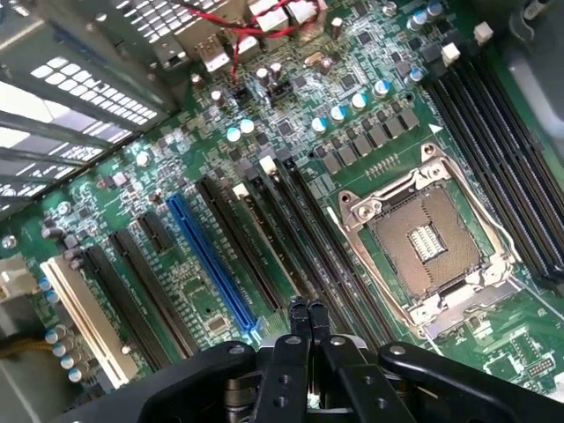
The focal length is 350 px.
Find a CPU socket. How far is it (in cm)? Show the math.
Pixel: (423, 238)
Endpoints: (392, 182), (473, 310)
Apparent span = sqrt((473 - 392)^2 + (310 - 182)^2) = 151 px
Physical span: about 8.7 cm
Distance = focal length * physical span / apparent span = 350 * 8.7 / 151 = 20.2 cm
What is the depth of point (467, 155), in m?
0.199
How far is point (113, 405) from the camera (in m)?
0.075
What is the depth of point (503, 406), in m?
0.075
